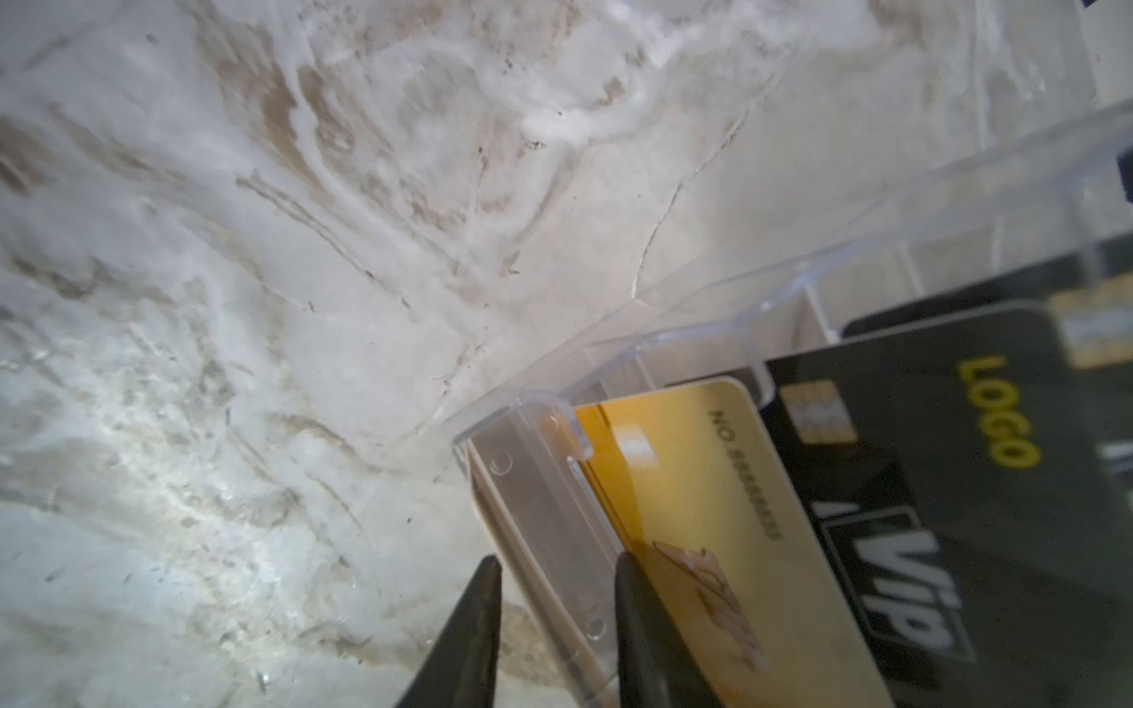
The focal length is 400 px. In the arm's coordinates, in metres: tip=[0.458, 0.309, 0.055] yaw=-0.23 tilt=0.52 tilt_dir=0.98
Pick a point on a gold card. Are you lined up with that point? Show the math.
Gold card: pixel (704, 489)
Spot straight below the gripper: (534, 521)
Offset right in the picture ≈ 0.022 m
Offset up in the picture ≈ 0.026 m
Picture right, in the arm's axes = (cos(yaw), sin(yaw)) = (cos(-0.23), sin(-0.23)) = (0.974, -0.228)
Picture up, in the arm's axes = (-sin(yaw), cos(yaw)) = (0.228, 0.974)
Move = offset right × picture right + offset up × picture up = 0.022 × (0.974, -0.228) + 0.026 × (0.228, 0.974) = (0.027, 0.020) m
New position = tip + move = (0.458, 0.309) + (0.027, 0.020) = (0.485, 0.329) m
Distance to move = √(0.027² + 0.020²) = 0.034 m
Lined up (within 0.02 m)? 0.034 ≥ 0.02, so no
